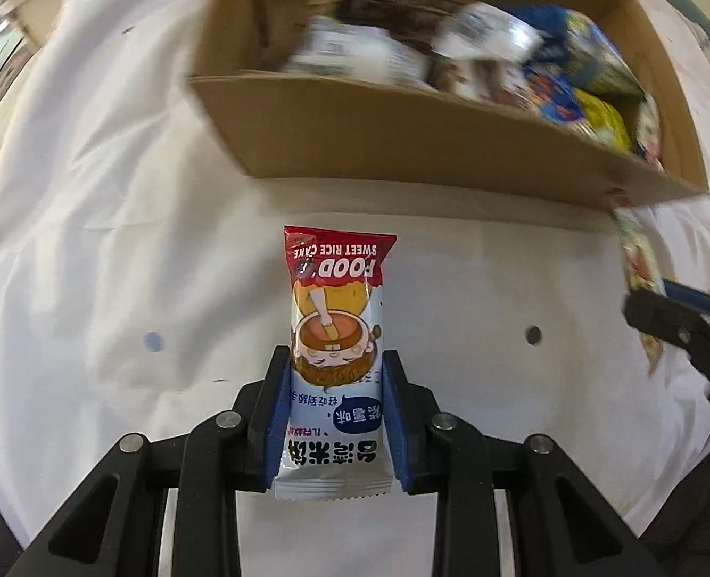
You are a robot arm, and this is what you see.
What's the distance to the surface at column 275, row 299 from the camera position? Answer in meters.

0.148 meters

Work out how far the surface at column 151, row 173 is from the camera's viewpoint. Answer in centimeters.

15.5 centimeters

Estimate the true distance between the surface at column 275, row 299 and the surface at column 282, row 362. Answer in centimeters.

4.6 centimeters

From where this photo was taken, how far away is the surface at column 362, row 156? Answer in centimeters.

13.7 centimeters

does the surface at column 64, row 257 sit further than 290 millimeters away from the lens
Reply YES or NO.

NO

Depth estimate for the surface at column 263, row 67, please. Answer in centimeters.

16.1 centimeters

